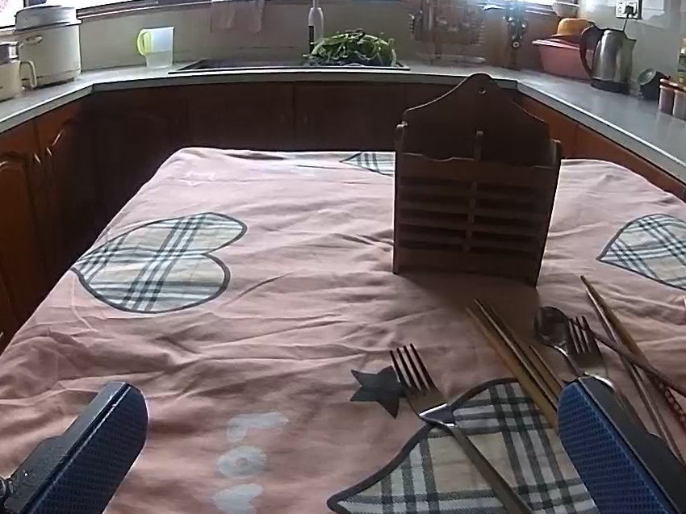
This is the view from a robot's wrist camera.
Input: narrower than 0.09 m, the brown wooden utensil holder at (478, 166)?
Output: No
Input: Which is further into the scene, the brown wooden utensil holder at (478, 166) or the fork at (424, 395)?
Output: The brown wooden utensil holder is further.
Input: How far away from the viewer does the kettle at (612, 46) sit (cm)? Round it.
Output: I'd say 147 cm.
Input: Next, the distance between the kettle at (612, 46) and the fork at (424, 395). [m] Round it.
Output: 1.63 m or so.
